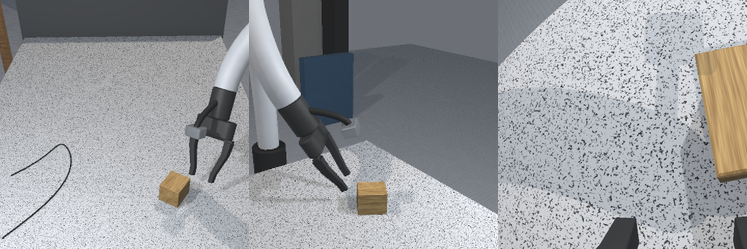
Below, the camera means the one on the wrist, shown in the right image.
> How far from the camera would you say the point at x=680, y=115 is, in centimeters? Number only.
17.0
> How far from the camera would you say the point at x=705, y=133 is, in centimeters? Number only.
16.1
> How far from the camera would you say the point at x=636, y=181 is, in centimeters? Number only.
17.0
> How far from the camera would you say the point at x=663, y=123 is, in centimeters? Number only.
17.3
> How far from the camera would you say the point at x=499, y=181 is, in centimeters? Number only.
21.5
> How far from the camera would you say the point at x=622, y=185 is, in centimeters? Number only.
17.3
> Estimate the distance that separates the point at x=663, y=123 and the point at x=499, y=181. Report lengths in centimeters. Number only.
14.8
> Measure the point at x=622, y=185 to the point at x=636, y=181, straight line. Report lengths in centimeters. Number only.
1.0
